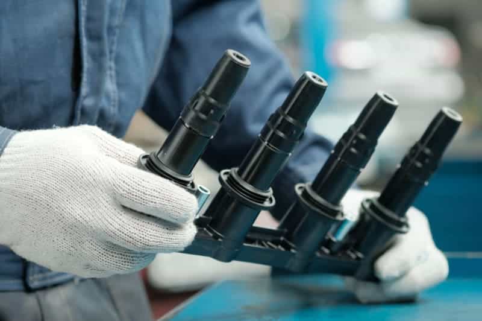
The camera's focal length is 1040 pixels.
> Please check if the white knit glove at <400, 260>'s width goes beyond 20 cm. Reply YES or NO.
NO.
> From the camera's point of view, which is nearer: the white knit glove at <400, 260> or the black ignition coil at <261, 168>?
black ignition coil
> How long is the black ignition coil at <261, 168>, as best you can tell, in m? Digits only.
0.166
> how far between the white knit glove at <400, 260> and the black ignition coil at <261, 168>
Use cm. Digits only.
20.6
